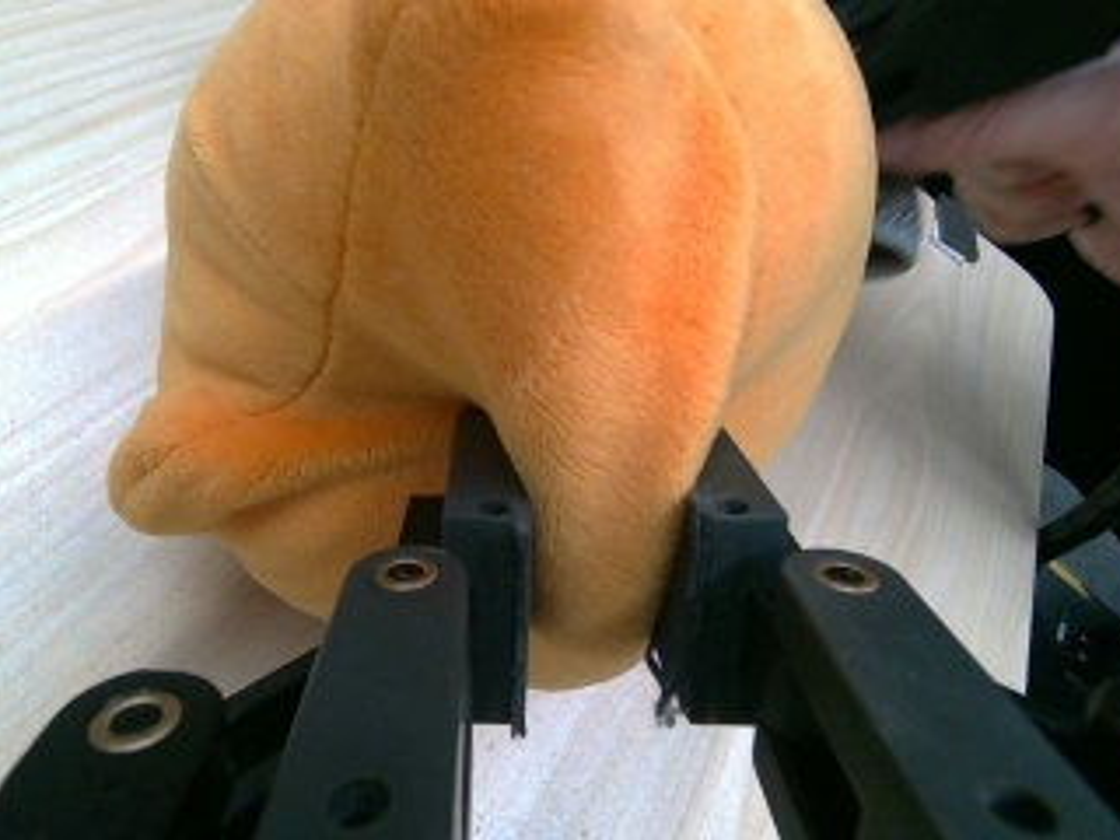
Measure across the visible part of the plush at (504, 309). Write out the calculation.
Real size ≈ 9.1 cm
Opposite edges: (168, 244), (821, 371)
Size in the image = sqrt((821 - 168)^2 + (371 - 244)^2) = 665 px
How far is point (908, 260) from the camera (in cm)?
20.8
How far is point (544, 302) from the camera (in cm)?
7.7
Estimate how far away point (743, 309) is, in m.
0.08
